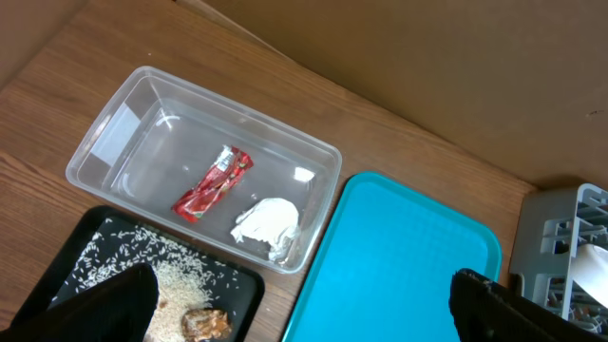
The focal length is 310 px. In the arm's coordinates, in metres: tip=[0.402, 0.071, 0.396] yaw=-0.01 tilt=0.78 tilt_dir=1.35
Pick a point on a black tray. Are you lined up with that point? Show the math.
Black tray: at (237, 288)
Going straight down, the gripper lands at: (249, 270)
Error right in the picture ≈ -0.016 m
Error up in the picture ≈ -0.025 m
Picture right, in the arm's axes = (cos(yaw), sin(yaw)) = (cos(-0.01), sin(-0.01)) = (1.000, -0.010)
Picture up, in the arm's axes = (-sin(yaw), cos(yaw)) = (0.010, 1.000)
Move = error right × picture right + error up × picture up = -0.016 × (1.000, -0.010) + (-0.025) × (0.010, 1.000) = (-0.016, -0.025) m
New position = tip + move = (0.402, 0.071) + (-0.016, -0.025) = (0.386, 0.046) m
Distance to move = √((-0.016)² + (-0.025)²) = 0.030 m
Lined up (within 0.02 m)? 0.030 ≥ 0.02, so no
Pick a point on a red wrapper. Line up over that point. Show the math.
Red wrapper: at (233, 162)
Going straight down, the gripper lands at: (249, 270)
Error right in the picture ≈ -0.037 m
Error up in the picture ≈ 0.160 m
Picture right, in the arm's axes = (cos(yaw), sin(yaw)) = (cos(-0.01), sin(-0.01)) = (1.000, -0.010)
Picture up, in the arm's axes = (-sin(yaw), cos(yaw)) = (0.010, 1.000)
Move = error right × picture right + error up × picture up = -0.037 × (1.000, -0.010) + 0.160 × (0.010, 1.000) = (-0.035, 0.160) m
New position = tip + move = (0.402, 0.071) + (-0.035, 0.160) = (0.367, 0.231) m
Distance to move = √((-0.035)² + 0.160²) = 0.164 m
Lined up already (within 0.02 m)? 0.164 ≥ 0.02, so no
